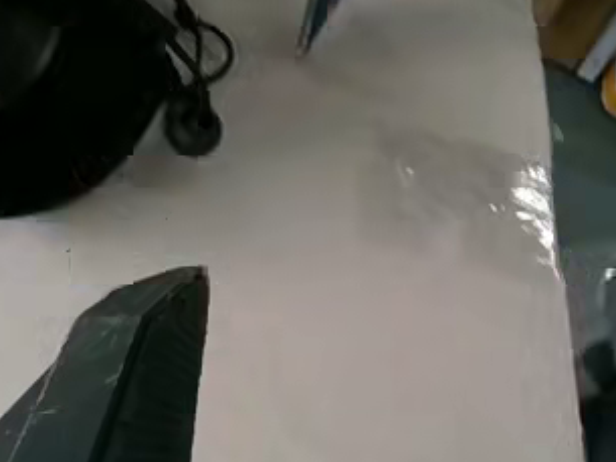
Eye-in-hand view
closest to cam between the spot at pixel (186, 210) and the spot at pixel (213, 59)? The spot at pixel (186, 210)
closest to cam between the spot at pixel (178, 176) and the spot at pixel (514, 91)? The spot at pixel (178, 176)
What's the z-distance of the spot at pixel (283, 196) from the camera, in inches? 9.2 inches
Using depth, how far is the spot at pixel (283, 196) from the spot at pixel (186, 210), in inches? 1.2 inches
At what distance from the camera does the spot at pixel (239, 148) appear, in inches? 9.5 inches
